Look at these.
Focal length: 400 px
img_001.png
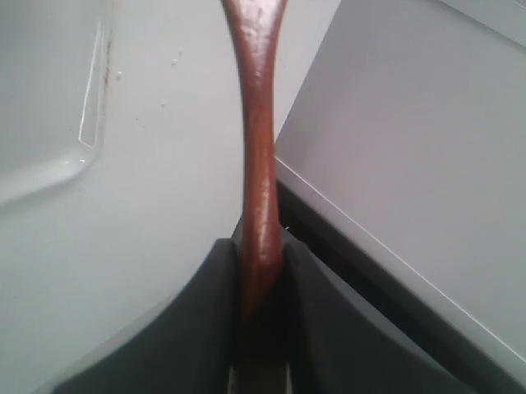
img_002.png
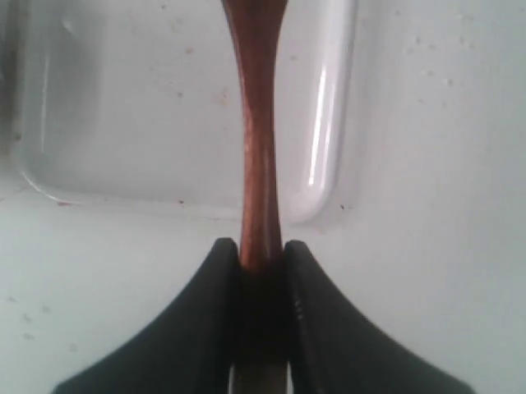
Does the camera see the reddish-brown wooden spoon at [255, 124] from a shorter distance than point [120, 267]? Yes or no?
yes
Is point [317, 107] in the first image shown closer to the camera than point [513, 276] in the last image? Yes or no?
no
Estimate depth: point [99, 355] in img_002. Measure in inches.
10.3
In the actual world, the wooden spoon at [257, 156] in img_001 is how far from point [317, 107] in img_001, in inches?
36.1
